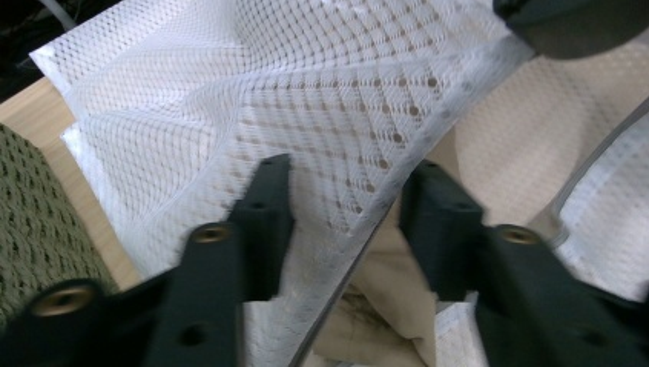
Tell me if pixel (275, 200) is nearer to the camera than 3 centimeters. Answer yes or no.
no
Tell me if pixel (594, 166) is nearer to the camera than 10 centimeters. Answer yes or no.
no
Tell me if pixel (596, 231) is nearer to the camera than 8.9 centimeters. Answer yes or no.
no
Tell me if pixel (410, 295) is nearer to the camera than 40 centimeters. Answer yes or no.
yes
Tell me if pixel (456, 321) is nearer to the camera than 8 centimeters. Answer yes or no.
no
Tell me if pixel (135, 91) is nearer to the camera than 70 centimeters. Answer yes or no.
yes
